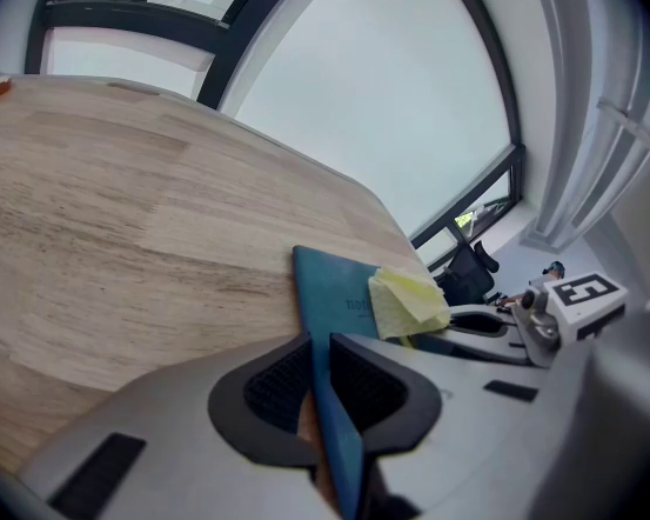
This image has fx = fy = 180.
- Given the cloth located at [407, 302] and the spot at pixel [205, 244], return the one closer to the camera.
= spot at pixel [205, 244]
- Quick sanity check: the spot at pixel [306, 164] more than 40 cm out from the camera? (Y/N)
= N
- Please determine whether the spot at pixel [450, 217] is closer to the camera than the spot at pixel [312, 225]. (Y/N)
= N
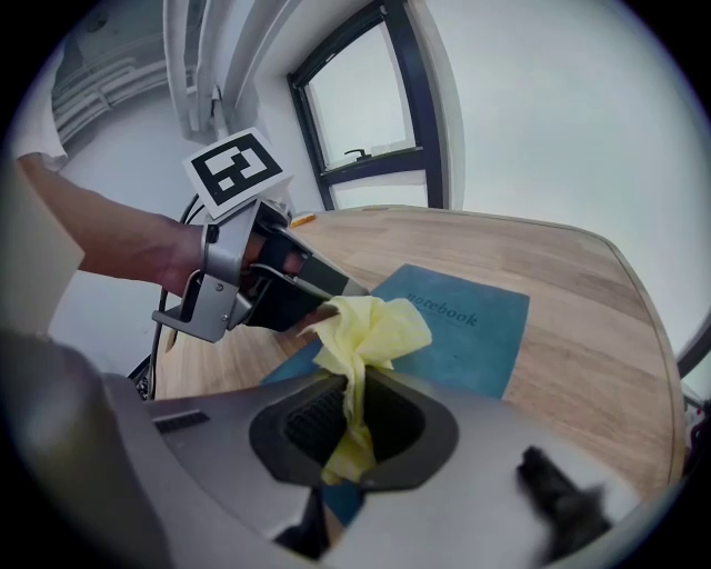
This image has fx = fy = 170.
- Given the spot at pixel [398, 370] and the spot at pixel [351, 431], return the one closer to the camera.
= spot at pixel [351, 431]
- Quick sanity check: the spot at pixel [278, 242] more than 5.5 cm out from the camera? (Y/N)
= Y
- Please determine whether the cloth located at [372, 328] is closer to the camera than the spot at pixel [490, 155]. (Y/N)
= Y
